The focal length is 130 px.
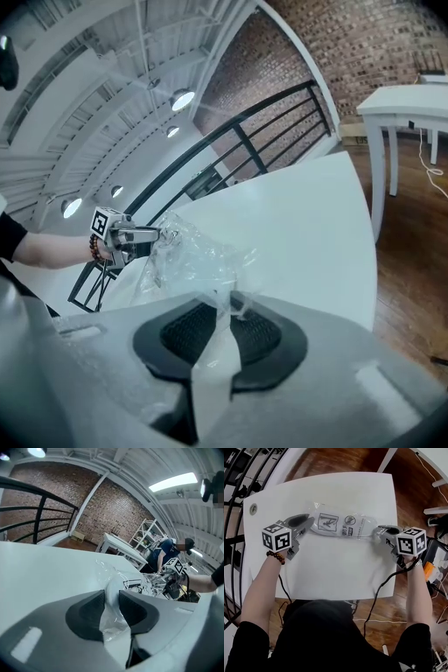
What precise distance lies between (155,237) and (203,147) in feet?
3.46

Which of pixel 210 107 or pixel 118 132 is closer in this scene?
pixel 118 132

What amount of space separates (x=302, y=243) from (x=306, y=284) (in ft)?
0.14

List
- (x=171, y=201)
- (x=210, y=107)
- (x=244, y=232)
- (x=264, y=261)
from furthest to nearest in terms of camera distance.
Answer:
1. (x=210, y=107)
2. (x=171, y=201)
3. (x=244, y=232)
4. (x=264, y=261)

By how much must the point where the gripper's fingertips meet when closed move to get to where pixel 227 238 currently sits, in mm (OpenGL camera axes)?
(13, 31, -102)

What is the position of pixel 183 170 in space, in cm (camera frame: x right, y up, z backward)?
(-180.6, 244.8, -567.0)

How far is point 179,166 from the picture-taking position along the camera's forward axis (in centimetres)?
105.4

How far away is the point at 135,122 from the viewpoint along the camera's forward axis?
9.870ft

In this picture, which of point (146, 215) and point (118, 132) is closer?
point (118, 132)

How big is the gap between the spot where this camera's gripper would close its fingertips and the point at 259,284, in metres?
0.04

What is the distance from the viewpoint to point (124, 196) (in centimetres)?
482.3

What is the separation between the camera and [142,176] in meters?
4.91

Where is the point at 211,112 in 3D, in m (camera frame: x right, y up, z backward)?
(-0.422, 3.721, -3.666)

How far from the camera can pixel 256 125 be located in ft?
9.27

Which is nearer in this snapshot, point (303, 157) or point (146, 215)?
point (303, 157)

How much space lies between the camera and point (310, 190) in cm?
16.4

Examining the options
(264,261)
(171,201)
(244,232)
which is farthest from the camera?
(171,201)

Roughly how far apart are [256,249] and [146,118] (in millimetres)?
5219

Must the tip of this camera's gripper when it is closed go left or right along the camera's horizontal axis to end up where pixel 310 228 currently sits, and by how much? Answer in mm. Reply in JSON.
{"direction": "right", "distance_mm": 100}

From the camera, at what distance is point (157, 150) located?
4830mm

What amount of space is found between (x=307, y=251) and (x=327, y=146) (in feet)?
7.29

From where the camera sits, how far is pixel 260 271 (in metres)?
0.13

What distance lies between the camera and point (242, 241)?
0.18 metres

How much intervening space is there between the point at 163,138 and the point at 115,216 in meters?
6.14

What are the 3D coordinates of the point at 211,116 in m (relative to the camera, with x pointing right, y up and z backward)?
(-0.438, 3.710, -3.866)

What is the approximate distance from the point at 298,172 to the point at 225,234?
0.554 feet

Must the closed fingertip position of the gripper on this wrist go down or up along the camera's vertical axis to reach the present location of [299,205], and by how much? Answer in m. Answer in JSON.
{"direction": "up", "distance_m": 0.078}
